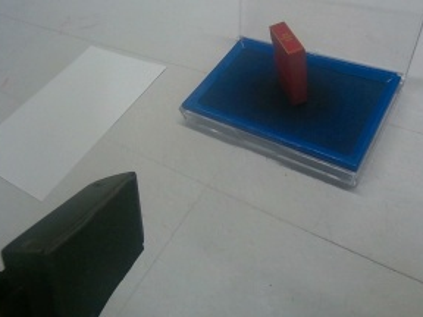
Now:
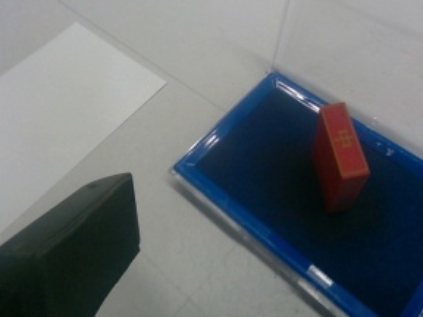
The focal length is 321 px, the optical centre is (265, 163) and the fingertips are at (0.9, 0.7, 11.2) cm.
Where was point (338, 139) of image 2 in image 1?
[283, 38]
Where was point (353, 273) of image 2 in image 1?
[316, 134]
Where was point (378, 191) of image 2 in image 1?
[325, 87]
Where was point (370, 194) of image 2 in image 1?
[320, 90]
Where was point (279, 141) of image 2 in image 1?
[254, 75]
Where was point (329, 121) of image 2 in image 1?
[276, 31]
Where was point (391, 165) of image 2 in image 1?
[332, 72]
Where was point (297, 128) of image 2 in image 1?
[265, 66]
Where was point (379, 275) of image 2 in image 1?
[335, 130]
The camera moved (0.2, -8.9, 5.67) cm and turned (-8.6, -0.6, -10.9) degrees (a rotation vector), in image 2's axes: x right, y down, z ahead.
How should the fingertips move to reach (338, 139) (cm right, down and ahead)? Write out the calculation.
In image 1: (283, 38)
Lens distortion: small
Corrected for the turn = (283, 38) rotated by (8.6, 0.6, 10.9) degrees = (318, -15)
Shift in y = -15 - 139 = -154 px
Pixels from centre = -15 - 163 = -178 px
Depth = (focal length * move down - pixels from centre * move ahead) / shift = (321 * (-8.9) - (-178) * 5.67) / (-154) = (-2856.9 - (-1009.26)) / (-154) = -1847.64 / (-154) = 12.0 cm
Right of the camera = (x - centre x) * depth / focal length = (338 - 265) * 12.0 / 321 = 2.7 cm
Down from the camera = (y - centre y) * depth / focal length = (139 - 163) * 12.0 / 321 = -0.9 cm
From the fingertips = (right, down, depth) - fingertips = (2.7, -0.9, 12.0) - (0.9, 0.7, 11.2) = (1.8, -1.6, 0.8) cm
If I closed now, would that point be between the fingertips? maybe
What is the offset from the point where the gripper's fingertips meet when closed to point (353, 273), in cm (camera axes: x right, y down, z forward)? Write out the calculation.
In image 1: (316, 134)
Lens distortion: small
Corrected for the turn = (316, 134) rotated by (8.6, 0.6, 10.9) degrees = (330, 95)
Shift in y = 95 - 273 = -178 px
Pixels from centre = 95 - 163 = -68 px
Depth = (focal length * move down - pixels from centre * move ahead) / shift = (321 * (-8.9) - (-68) * 5.67) / (-178) = (-2856.9 - (-385.56)) / (-178) = -2471.34 / (-178) = 13.9 cm
Right of the camera = (x - centre x) * depth / focal length = (353 - 265) * 13.9 / 321 = 3.8 cm
Down from the camera = (y - centre y) * depth / focal length = (273 - 163) * 13.9 / 321 = 4.8 cm
From the fingertips = (right, down, depth) - fingertips = (3.8, 4.8, 13.9) - (0.9, 0.7, 11.2) = (2.9, 4.1, 2.7) cm
If I closed now, would that point be between the fingertips? no
